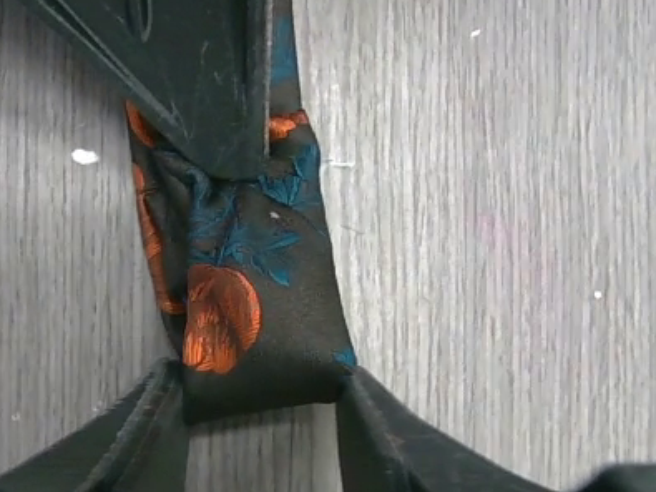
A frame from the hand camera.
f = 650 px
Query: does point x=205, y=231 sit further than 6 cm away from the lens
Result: Yes
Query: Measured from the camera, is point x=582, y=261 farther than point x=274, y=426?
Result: Yes
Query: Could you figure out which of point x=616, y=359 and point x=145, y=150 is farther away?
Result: Point x=616, y=359
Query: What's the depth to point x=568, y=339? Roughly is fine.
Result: 17 cm
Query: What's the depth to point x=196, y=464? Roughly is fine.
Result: 15 cm
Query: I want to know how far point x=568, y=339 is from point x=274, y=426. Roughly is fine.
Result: 8 cm
